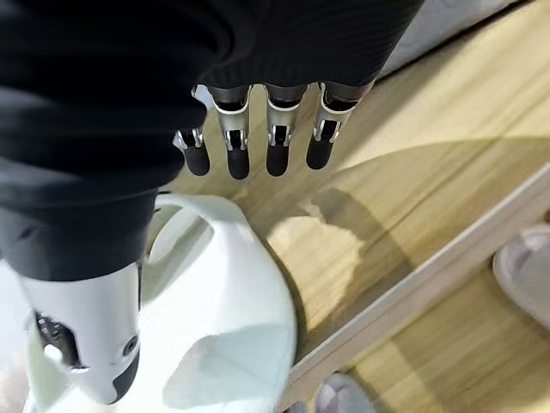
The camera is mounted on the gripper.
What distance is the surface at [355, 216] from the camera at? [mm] Around 141 mm
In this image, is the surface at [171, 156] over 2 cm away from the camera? Yes
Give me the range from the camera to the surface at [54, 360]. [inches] Around 2.8 in
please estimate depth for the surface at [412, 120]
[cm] Around 14.0 cm
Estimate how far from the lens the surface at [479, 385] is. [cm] Around 30.5 cm
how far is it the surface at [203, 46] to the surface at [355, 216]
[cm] Around 11.3 cm
